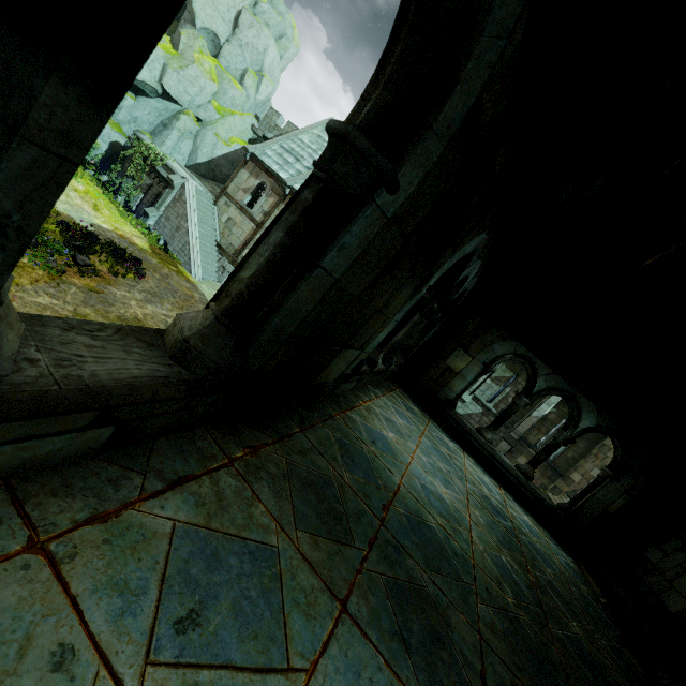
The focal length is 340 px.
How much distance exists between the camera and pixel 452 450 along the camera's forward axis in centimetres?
602

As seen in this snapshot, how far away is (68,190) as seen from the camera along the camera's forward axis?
16.3 m

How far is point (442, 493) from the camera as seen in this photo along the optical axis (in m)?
3.81

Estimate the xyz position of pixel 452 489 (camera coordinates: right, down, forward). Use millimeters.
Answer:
(1350, 1798, 4215)

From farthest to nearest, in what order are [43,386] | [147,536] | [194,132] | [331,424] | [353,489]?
[194,132] > [331,424] > [353,489] > [147,536] > [43,386]

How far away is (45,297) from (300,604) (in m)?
12.0

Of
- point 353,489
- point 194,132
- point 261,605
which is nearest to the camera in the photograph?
point 261,605

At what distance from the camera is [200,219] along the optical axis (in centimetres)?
2112

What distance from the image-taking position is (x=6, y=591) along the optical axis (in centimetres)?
86

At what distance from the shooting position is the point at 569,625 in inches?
134

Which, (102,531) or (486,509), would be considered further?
(486,509)

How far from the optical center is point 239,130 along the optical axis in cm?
2664

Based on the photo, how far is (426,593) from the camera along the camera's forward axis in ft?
6.94

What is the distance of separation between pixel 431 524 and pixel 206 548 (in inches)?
87.5

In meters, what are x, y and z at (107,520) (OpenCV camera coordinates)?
(-0.79, 0.60, 1.16)

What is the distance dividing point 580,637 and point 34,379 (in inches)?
191

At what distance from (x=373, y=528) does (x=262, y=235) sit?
1945 millimetres

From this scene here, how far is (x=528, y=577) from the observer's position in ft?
12.0

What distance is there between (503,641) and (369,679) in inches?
58.7

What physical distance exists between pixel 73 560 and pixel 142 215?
25.2 m

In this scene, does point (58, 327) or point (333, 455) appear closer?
point (58, 327)

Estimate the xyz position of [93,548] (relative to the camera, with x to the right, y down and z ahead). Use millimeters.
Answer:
(-774, 638, 1065)

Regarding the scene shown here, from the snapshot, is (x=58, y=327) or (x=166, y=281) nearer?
(x=58, y=327)
